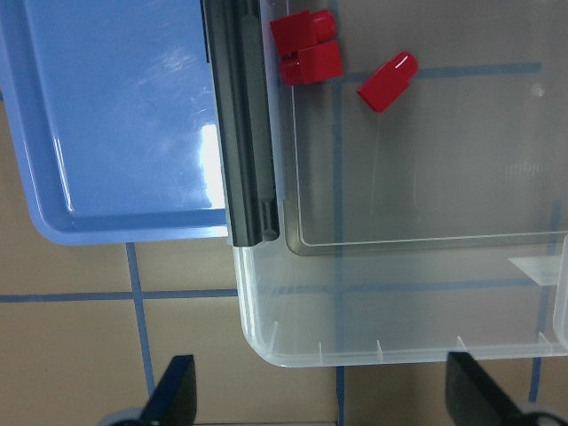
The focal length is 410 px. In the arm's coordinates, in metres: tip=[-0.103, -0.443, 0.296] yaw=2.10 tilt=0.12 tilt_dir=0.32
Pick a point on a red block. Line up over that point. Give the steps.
Red block: at (389, 82)
Spot straight below the gripper: (305, 205)
Error right in the picture ≈ 0.078 m
Error up in the picture ≈ 0.125 m
Picture right, in the arm's axes = (cos(yaw), sin(yaw)) = (cos(2.10), sin(2.10)) = (-0.505, 0.863)
Picture up, in the arm's axes = (-sin(yaw), cos(yaw)) = (-0.863, -0.505)
Move = error right * picture right + error up * picture up = 0.078 * (-0.505, 0.863) + 0.125 * (-0.863, -0.505) = (-0.147, 0.004) m
Target = tip + move = (-0.103, -0.443) + (-0.147, 0.004) = (-0.250, -0.439) m
Length of the move = sqrt((-0.147)^2 + 0.004^2) = 0.147 m
Lined up before the move (within 0.02 m)? 0.147 >= 0.02, so no
